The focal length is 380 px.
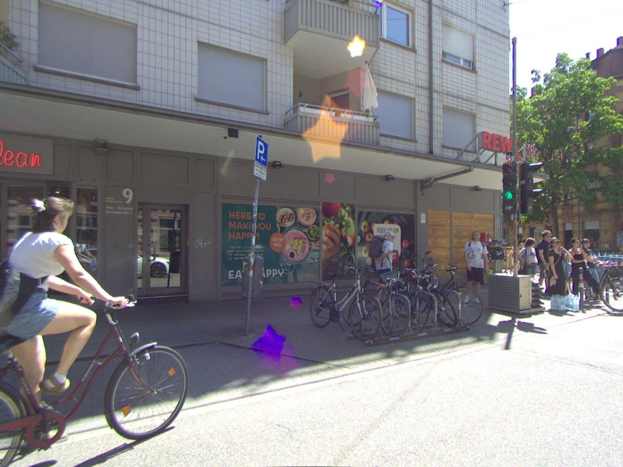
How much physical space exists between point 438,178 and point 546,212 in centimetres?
2969

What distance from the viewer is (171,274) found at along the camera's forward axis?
41.0ft

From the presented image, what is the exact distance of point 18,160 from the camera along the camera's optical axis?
23.9ft

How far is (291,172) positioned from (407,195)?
4226mm

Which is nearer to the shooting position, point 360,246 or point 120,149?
point 120,149

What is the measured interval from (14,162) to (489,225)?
47.3 feet

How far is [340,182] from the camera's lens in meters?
11.2

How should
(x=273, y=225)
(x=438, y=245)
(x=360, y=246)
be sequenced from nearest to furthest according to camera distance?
1. (x=273, y=225)
2. (x=360, y=246)
3. (x=438, y=245)

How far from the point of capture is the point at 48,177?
7591 mm

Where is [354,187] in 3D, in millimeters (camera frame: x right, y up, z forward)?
(1282, 1298, 11367)

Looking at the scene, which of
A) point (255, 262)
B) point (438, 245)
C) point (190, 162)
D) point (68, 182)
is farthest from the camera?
point (438, 245)

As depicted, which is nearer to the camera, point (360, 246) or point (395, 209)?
point (360, 246)

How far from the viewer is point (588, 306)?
882 cm

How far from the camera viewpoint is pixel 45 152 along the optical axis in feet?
24.6

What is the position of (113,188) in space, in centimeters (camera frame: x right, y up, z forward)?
(-421, 91, 817)

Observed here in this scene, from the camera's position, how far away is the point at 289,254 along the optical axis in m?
10.2

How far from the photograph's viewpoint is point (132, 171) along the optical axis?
8.39 m

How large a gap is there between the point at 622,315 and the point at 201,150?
9.81 m

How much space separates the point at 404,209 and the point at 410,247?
1.20 meters

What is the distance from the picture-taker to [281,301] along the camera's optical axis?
9460mm

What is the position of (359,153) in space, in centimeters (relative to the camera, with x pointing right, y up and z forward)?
(121, 193, 963)

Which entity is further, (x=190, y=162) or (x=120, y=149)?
(x=190, y=162)

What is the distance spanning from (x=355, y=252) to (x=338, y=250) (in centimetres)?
54
